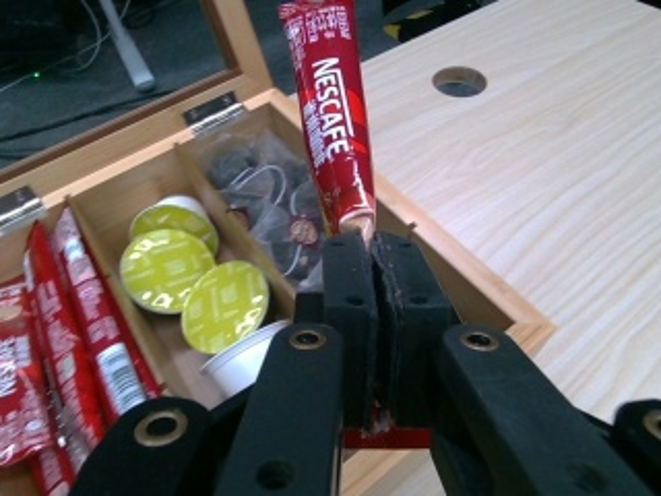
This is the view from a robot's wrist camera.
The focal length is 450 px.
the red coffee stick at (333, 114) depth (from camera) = 13.9 cm
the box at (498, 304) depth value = 19.7 cm
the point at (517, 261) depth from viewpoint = 29.5 cm
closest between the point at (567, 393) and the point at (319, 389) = The point at (319, 389)
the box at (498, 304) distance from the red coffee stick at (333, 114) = 11.4 cm
